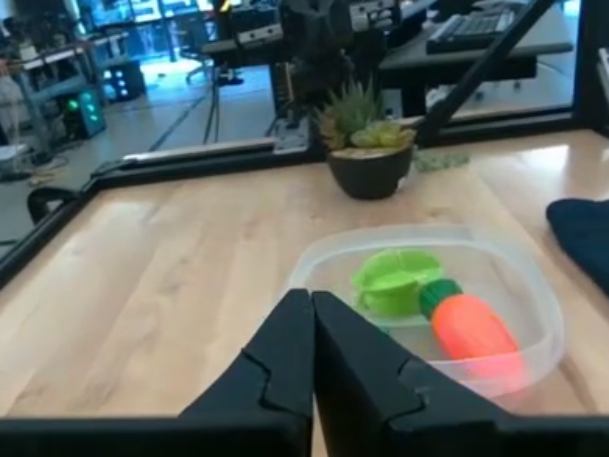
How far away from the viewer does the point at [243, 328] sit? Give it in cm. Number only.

40.3

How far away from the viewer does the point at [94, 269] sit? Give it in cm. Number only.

53.3

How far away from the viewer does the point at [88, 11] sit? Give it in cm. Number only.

453.5

